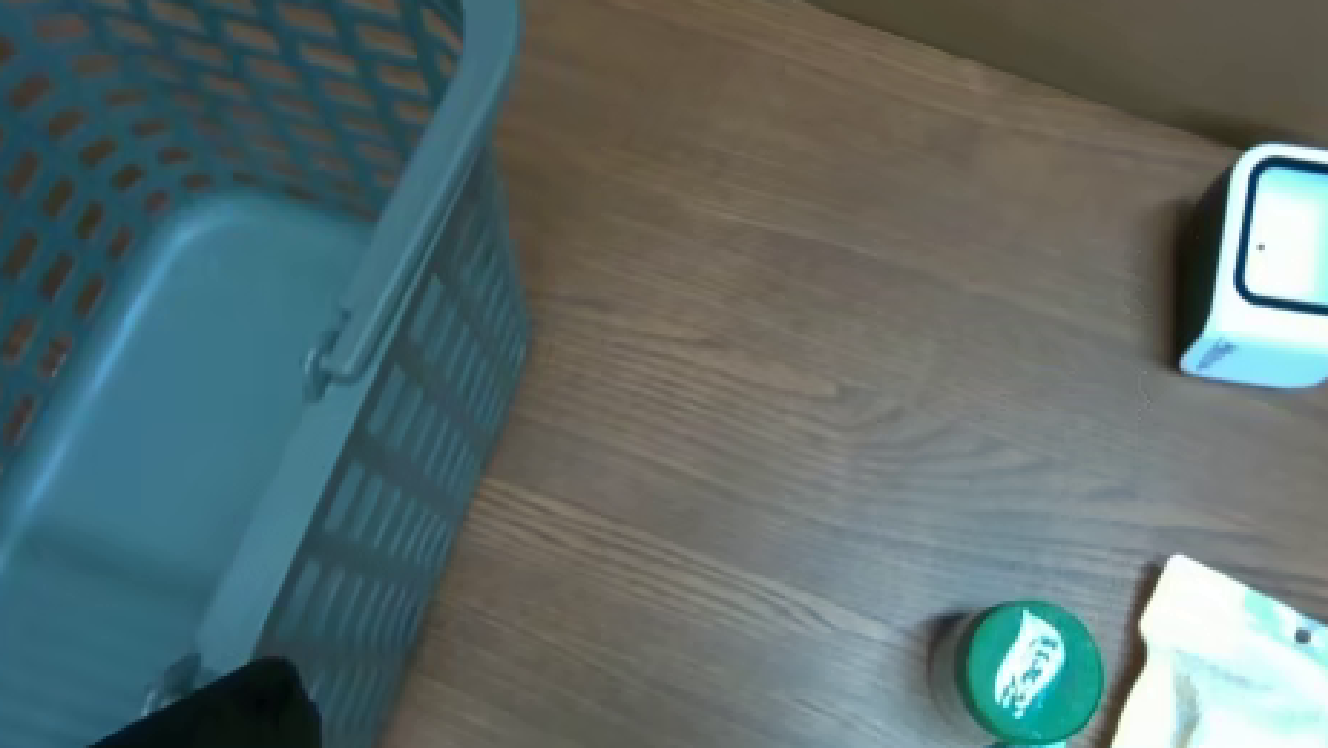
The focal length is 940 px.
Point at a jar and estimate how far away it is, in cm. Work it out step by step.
Position in the image: (1018, 663)
Edges: (1017, 602), (1017, 743)
Span in the image = 743 - 602 = 141 px
True span ≈ 6.3 cm
Distance = focal length · true span / span in the image = 940 · 6.3 / 141 = 42.0 cm
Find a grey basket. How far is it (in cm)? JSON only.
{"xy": [199, 335], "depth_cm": 52.9}
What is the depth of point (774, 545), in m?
0.53
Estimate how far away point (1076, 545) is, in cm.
54.0
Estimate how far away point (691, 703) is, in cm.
50.3
